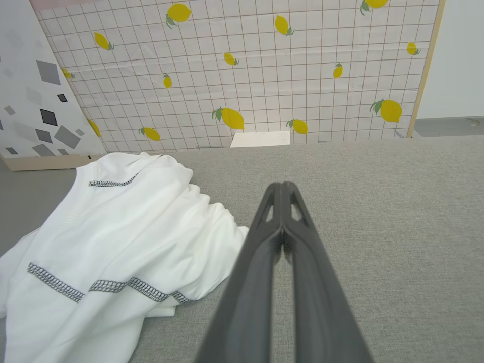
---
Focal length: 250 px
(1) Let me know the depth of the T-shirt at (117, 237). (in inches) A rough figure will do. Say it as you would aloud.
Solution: Nine inches.
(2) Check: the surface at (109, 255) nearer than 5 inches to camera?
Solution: Nope.
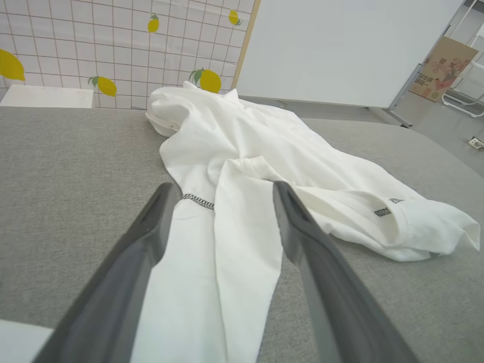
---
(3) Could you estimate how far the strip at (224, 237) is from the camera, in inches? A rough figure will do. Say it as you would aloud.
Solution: Eight inches.
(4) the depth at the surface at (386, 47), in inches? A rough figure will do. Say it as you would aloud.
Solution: Forty-nine inches.
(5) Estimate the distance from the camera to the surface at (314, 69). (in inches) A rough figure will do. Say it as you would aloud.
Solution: Forty-six inches.
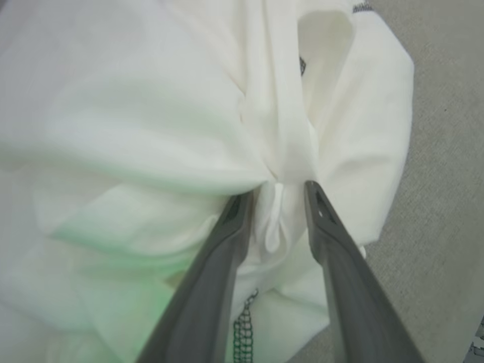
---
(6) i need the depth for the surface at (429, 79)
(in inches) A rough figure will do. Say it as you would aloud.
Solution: Eight inches.
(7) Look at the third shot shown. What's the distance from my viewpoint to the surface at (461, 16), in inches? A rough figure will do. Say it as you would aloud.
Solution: Ten inches.
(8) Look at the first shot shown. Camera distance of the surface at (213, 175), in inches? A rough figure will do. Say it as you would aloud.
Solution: Sixteen inches.
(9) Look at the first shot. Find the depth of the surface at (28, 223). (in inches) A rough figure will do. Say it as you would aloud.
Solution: Thirty-nine inches.
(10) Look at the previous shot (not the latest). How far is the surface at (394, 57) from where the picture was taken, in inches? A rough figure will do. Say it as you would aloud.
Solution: Fifty-one inches.
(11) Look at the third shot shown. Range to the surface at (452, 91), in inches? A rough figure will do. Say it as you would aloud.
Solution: Eight inches.
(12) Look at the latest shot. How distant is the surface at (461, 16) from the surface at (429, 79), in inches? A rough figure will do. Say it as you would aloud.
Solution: Six inches.
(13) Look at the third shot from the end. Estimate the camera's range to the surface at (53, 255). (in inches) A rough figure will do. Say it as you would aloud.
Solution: Nine inches.
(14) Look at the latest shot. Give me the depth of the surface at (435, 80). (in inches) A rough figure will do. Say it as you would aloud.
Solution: Eight inches.
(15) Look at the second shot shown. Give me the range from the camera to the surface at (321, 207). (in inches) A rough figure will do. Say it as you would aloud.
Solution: Nine inches.
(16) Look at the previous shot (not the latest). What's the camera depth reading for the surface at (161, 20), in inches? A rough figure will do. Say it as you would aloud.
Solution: Twenty-five inches.
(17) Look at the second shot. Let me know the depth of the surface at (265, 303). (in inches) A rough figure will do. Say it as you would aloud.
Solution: Seven inches.
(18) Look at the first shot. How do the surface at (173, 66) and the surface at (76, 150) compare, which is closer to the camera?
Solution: The surface at (173, 66).
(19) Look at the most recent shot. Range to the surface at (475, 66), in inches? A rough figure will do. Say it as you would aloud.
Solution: Nine inches.
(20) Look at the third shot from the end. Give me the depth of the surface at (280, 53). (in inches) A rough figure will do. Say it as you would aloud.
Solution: Thirty inches.
